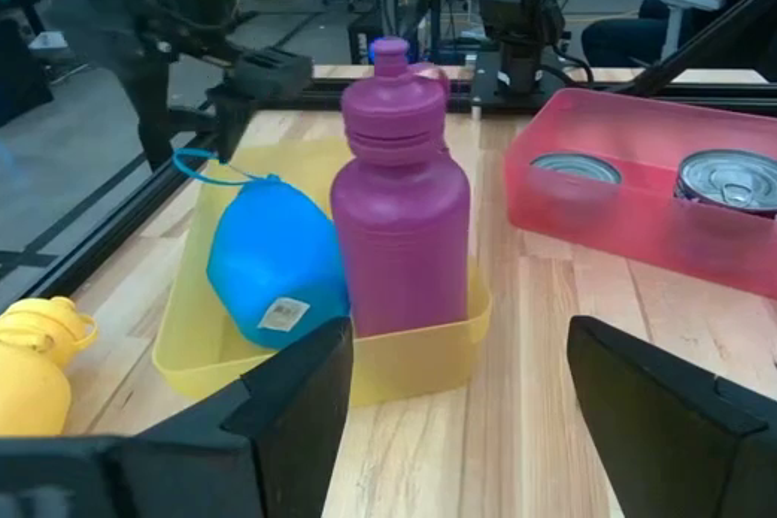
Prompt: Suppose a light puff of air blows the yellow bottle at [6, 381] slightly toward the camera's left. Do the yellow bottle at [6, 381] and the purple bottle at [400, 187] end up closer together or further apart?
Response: further apart

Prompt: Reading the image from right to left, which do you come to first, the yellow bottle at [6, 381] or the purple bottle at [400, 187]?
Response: the purple bottle

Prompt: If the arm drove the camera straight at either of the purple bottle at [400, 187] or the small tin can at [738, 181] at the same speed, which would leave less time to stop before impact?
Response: the purple bottle

